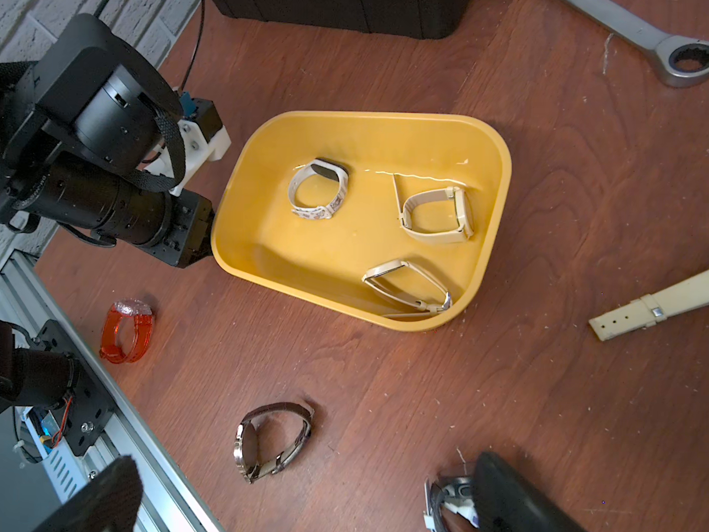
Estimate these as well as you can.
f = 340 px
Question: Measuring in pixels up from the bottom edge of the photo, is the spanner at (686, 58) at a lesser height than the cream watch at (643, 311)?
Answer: no

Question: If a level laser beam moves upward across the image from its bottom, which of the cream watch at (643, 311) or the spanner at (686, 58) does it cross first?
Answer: the cream watch

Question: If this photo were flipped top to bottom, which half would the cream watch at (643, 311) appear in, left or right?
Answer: right

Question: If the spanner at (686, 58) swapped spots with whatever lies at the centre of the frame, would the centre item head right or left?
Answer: right

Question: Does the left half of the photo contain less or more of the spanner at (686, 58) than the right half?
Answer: less

